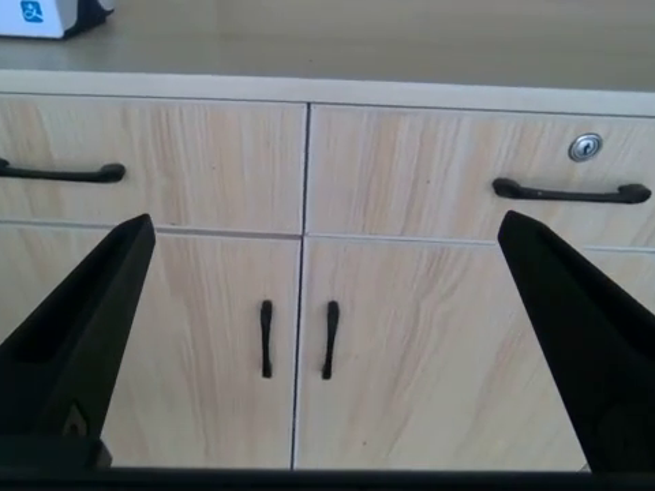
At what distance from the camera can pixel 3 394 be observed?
62mm

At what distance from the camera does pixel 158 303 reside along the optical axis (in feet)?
1.622

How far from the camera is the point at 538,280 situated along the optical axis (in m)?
0.111

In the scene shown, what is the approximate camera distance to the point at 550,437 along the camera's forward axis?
0.665 metres

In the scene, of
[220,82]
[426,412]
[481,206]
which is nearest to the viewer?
[220,82]

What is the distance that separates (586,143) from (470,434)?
0.455 meters

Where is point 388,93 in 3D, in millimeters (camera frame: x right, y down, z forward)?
(44, -113, 337)

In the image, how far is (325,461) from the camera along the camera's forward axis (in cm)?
71.5

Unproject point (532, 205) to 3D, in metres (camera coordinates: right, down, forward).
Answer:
(0.182, -0.036, 0.412)

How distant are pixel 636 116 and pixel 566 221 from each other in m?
0.107

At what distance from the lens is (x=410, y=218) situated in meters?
0.424

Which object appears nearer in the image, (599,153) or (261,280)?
(599,153)

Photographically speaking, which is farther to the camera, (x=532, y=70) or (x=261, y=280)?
(x=261, y=280)

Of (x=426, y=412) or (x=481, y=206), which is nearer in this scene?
(x=481, y=206)

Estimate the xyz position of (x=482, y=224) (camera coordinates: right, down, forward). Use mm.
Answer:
(143, -20, 429)

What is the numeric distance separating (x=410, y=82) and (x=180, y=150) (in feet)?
0.629

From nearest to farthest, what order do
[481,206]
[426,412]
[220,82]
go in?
[220,82] < [481,206] < [426,412]

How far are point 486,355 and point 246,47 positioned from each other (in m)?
0.443

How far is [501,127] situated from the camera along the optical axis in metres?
0.362

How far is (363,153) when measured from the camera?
0.375 m

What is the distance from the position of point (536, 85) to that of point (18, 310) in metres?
0.581

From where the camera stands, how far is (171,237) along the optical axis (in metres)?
0.434

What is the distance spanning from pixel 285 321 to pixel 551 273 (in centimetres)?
42.5
